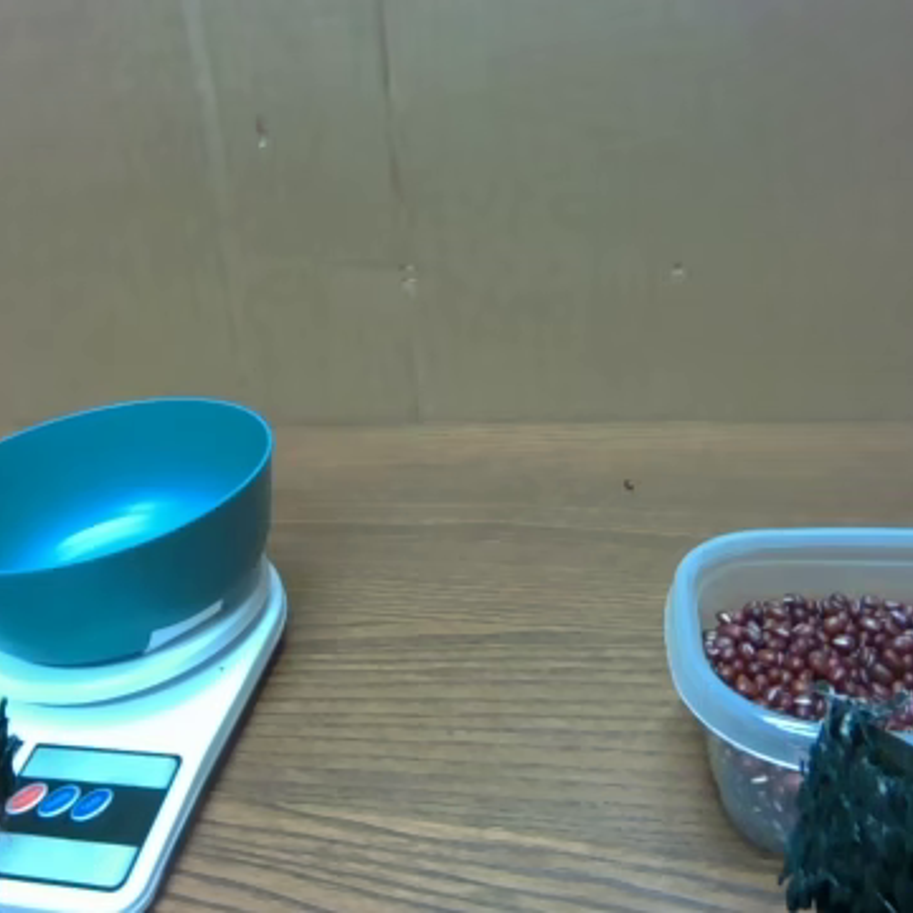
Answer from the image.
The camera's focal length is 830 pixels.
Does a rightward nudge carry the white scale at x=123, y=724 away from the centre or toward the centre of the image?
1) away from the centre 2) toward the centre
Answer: 2)
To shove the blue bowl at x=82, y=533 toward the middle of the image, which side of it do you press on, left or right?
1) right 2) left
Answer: 2)
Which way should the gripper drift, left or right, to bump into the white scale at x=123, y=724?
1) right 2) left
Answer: 2)
